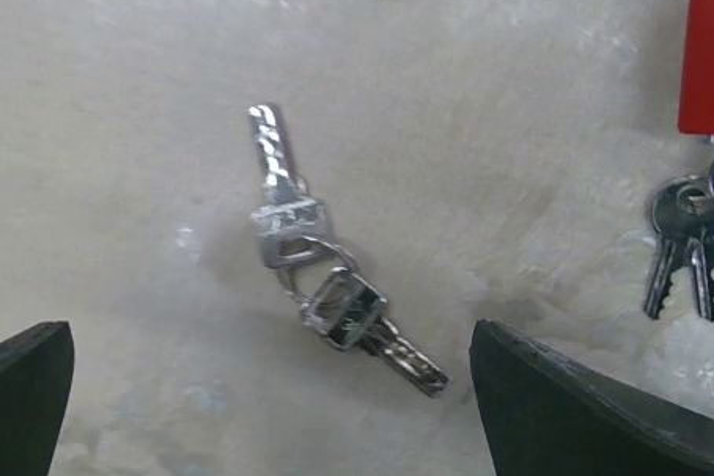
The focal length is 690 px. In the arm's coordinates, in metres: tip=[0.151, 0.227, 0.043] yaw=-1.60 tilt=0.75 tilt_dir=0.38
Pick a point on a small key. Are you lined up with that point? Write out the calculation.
Small key: pixel (290, 217)
Going straight down, the gripper lands at: (310, 311)
Gap right in the picture ≈ -0.005 m
Gap up in the picture ≈ 0.024 m
Picture right, in the arm's axes = (cos(yaw), sin(yaw)) = (cos(-1.60), sin(-1.60)) = (-0.029, -1.000)
Picture up, in the arm's axes = (-sin(yaw), cos(yaw)) = (1.000, -0.029)
Move = gap right × picture right + gap up × picture up = -0.005 × (-0.029, -1.000) + 0.024 × (1.000, -0.029) = (0.024, 0.004) m
Target = tip + move = (0.151, 0.227) + (0.024, 0.004) = (0.175, 0.231) m
Length of the move = √(0.024² + 0.004²) = 0.024 m
Lined up (within 0.02 m)? 0.024 ≥ 0.02, so no
